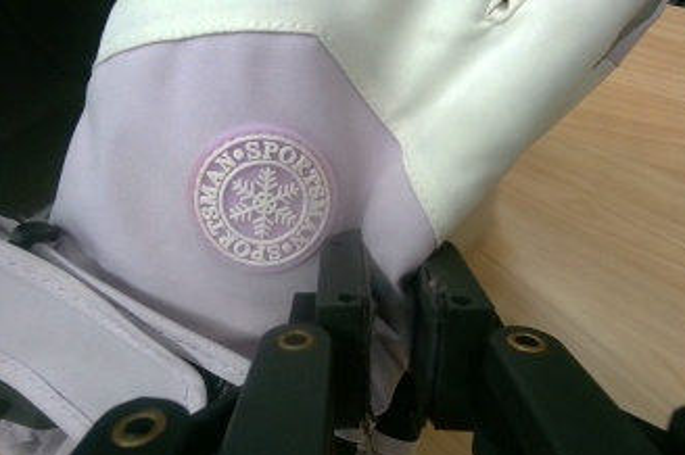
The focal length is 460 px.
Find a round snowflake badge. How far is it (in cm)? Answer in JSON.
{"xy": [260, 197], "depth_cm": 8.9}
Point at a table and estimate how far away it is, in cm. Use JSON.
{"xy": [629, 228], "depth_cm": 26.1}
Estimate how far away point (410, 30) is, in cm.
8.3
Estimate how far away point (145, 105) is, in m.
0.08
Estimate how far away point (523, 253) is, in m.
0.27
